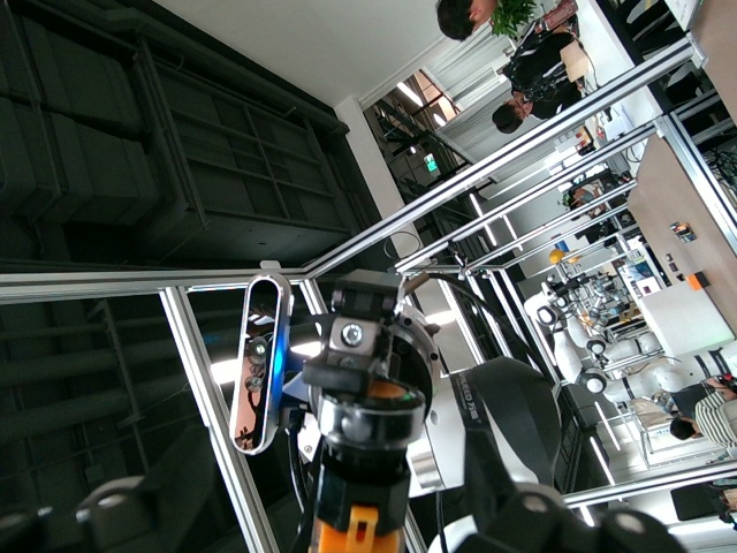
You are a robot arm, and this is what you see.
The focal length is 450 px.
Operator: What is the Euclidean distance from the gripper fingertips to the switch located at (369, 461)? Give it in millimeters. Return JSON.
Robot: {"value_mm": 23}
